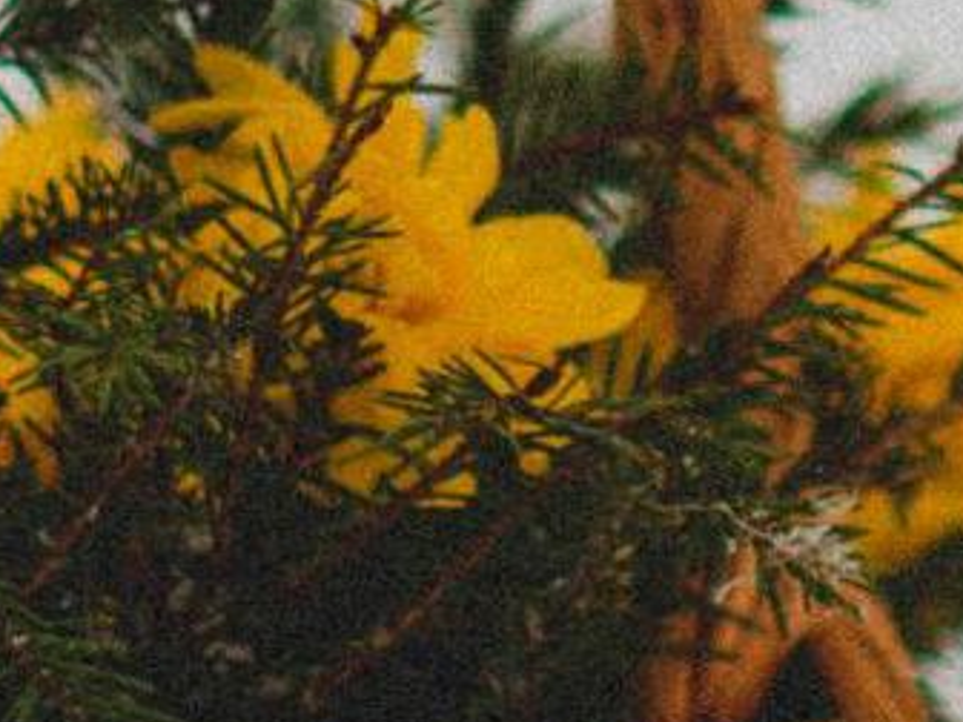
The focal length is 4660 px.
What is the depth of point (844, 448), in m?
0.719
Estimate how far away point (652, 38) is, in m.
0.698
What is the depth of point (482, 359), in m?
0.667
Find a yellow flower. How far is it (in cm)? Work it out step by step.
Location: (411, 222)
Edges: (199, 55), (560, 353)
Apparent size = √((560 − 199)² + (353 − 55)²) = 468 px
True size ≈ 6.7 cm
Depth = focal length × true size / apparent size = 4660 × 6.7 / 468 = 66.7 cm
